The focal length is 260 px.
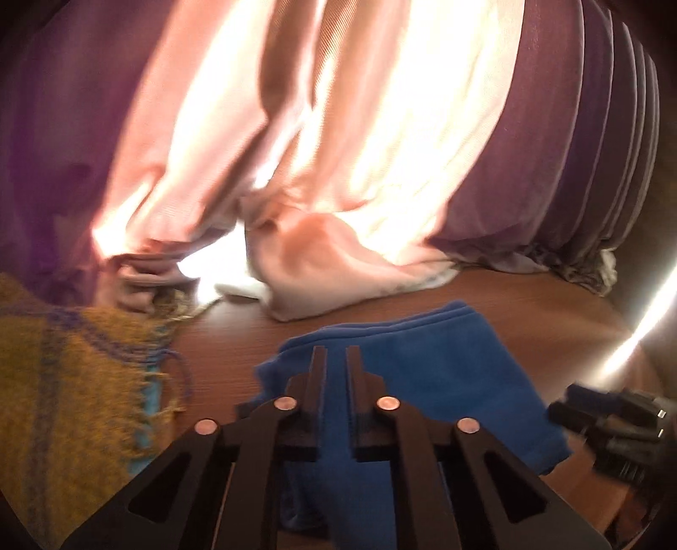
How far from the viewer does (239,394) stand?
242 millimetres

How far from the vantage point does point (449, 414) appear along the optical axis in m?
0.155

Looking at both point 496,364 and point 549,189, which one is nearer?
point 496,364

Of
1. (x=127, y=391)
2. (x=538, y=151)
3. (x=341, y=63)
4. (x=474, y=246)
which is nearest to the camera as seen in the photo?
(x=341, y=63)

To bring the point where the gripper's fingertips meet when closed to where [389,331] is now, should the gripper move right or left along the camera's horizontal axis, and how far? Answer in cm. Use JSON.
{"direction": "right", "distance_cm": 4.5}

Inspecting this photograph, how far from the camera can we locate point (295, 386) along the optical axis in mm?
86

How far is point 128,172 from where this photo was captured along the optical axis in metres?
0.180

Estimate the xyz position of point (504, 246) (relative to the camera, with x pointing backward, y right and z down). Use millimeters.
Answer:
(-462, 359, -83)

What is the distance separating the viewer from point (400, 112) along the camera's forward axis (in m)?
0.225

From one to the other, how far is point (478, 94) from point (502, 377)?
28.4cm

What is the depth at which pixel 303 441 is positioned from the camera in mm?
66

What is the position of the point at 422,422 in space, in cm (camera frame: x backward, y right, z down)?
(-6.6, 2.5, 4.0)

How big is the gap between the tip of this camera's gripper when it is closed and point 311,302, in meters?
0.186

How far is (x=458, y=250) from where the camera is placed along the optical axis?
0.429 metres

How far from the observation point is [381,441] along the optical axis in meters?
0.065

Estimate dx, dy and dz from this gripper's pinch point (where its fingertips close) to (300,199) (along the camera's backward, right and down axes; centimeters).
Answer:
(-10.4, -3.3, -11.5)

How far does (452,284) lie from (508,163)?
9.22 inches

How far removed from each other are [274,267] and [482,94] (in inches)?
12.71

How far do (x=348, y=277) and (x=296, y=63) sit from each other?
248 millimetres

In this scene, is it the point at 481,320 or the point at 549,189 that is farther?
the point at 549,189

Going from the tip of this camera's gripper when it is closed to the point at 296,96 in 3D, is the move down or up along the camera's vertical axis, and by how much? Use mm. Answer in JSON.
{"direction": "up", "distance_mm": 173}

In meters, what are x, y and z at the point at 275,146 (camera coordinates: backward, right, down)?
(-0.188, -0.050, -0.115)

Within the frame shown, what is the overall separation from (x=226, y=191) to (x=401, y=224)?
0.234 metres

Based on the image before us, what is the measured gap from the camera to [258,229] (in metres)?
0.312

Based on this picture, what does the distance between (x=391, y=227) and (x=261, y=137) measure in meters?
0.220

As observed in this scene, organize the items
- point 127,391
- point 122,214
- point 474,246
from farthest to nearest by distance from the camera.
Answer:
point 474,246, point 122,214, point 127,391
